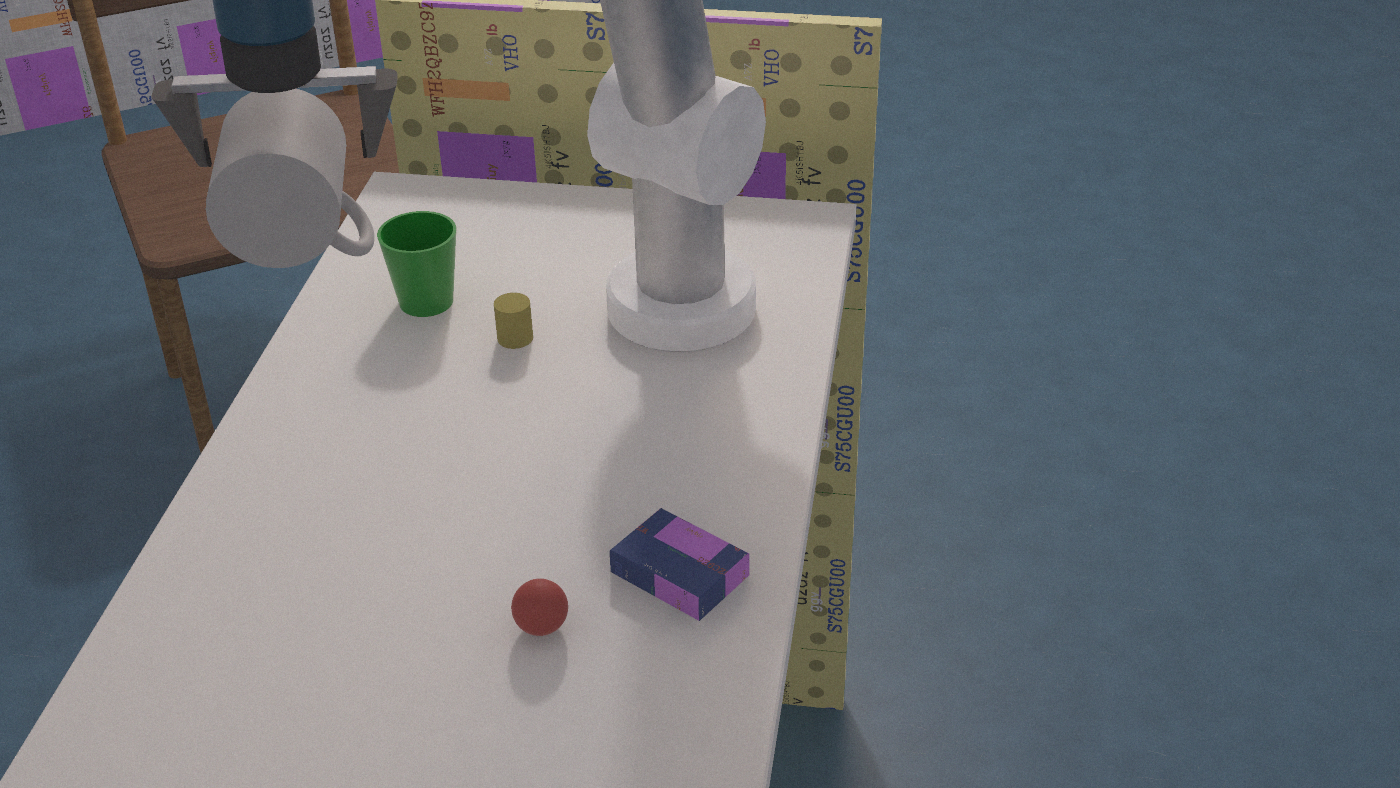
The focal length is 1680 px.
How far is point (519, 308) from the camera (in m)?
1.486
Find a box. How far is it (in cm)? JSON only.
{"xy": [680, 563], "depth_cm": 124.4}
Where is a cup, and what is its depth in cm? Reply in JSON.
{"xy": [420, 260], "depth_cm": 149.8}
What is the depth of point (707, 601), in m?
1.227
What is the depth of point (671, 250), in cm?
146.1
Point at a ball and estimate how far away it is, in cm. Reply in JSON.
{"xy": [539, 607], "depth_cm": 119.4}
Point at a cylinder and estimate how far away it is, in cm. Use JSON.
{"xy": [513, 320], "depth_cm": 148.5}
